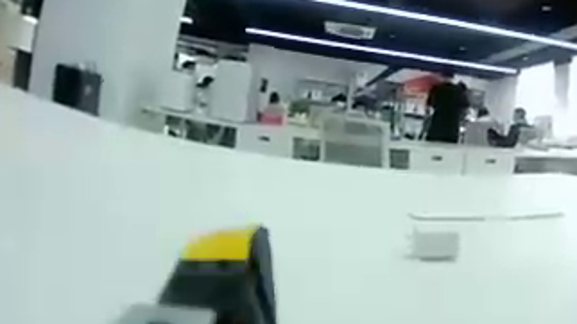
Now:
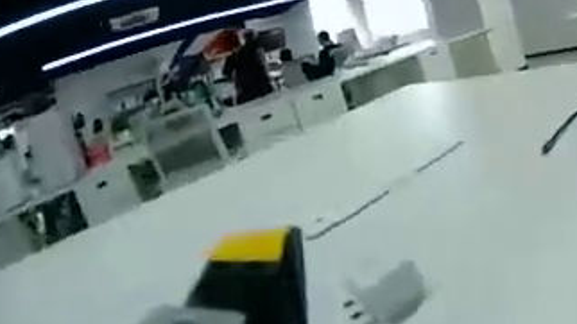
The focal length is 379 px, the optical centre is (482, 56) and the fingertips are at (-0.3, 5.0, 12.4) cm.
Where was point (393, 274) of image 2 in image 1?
[440, 234]
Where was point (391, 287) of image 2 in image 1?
[436, 241]
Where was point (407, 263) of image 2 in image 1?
[454, 234]
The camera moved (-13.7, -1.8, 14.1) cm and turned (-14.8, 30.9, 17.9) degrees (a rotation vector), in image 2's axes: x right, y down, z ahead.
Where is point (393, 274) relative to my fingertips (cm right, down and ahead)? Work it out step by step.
In image 1: (440, 234)
Lens distortion: too large to triangulate
Estimated depth ≈ 24.0 cm
Right of the camera ≈ -6.6 cm
Down from the camera ≈ 16.1 cm
Offset = (right, down, depth) − fingertips = (-6.6, 16.1, 24.0) − (-0.3, 5.0, 12.4) = (-6.3, 11.1, 11.6) cm
Between the fingers? no
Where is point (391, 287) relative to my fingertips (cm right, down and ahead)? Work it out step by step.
In image 1: (436, 241)
Lens distortion: too large to triangulate
Estimated depth ≈ 23.6 cm
Right of the camera ≈ -6.7 cm
Down from the camera ≈ 17.1 cm
Offset = (right, down, depth) − fingertips = (-6.7, 17.1, 23.6) − (-0.3, 5.0, 12.4) = (-6.4, 12.1, 11.2) cm
Between the fingers? no
